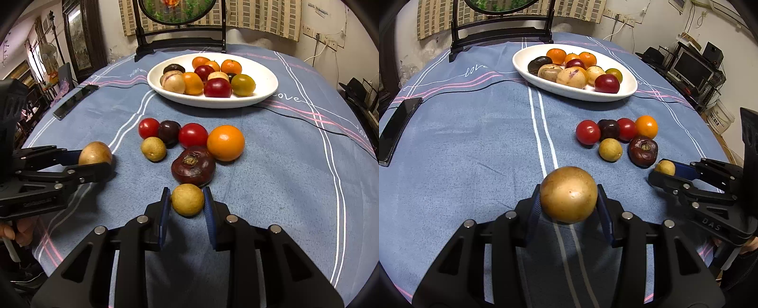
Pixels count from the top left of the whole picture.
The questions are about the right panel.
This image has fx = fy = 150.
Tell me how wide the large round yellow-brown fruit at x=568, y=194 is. 4.2 cm
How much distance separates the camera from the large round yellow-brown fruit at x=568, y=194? 9.5 cm
